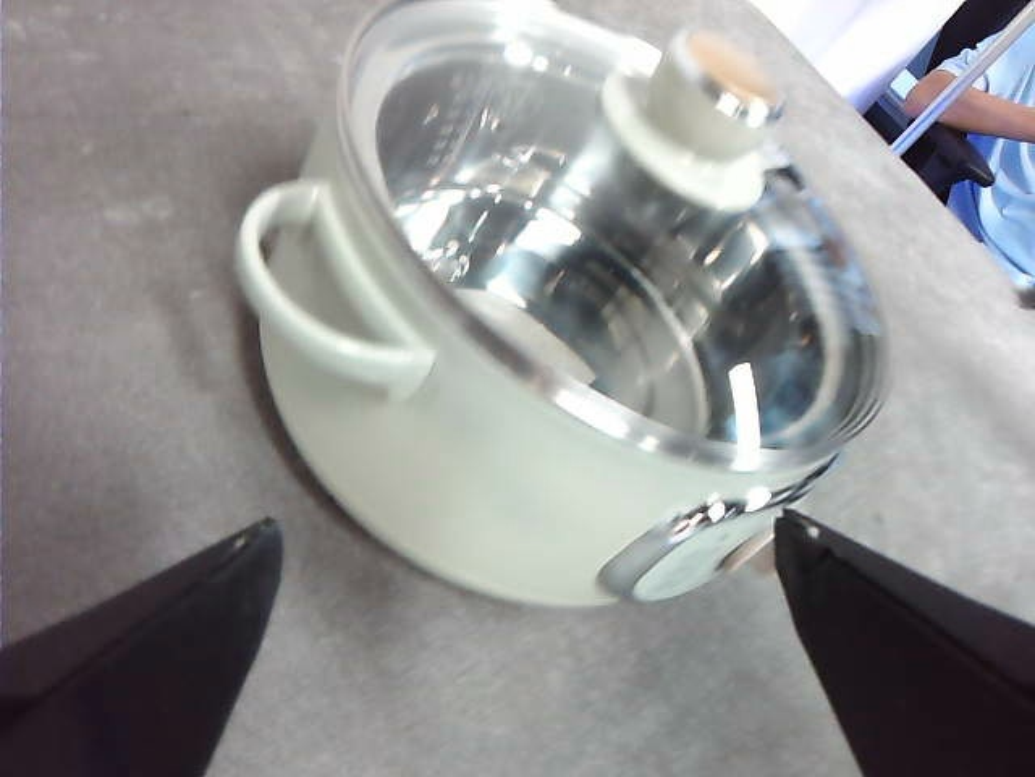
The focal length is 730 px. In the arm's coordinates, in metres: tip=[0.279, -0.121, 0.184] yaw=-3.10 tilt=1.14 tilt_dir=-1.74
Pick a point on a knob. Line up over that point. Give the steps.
Knob: at (699, 89)
Where the gripper would land: below the image
Offset right in the image ≈ 0.050 m
Offset up in the image ≈ 0.163 m
Image right, in the arm's axes = (cos(yaw), sin(yaw)) = (cos(-3.10), sin(-3.10)) = (-0.999, -0.042)
Image up, in the arm's axes = (-sin(yaw), cos(yaw)) = (0.042, -0.999)
Move = offset right * image right + offset up * image up = 0.050 * (-0.999, -0.042) + 0.163 * (0.042, -0.999) = (-0.043, -0.165) m
Target = tip + move = (0.279, -0.121) + (-0.043, -0.165) = (0.236, -0.286) m
Distance to move = sqrt((-0.043)^2 + (-0.165)^2) = 0.171 m
Lined up before moving (within 0.02 m)? 0.171 >= 0.02, so no
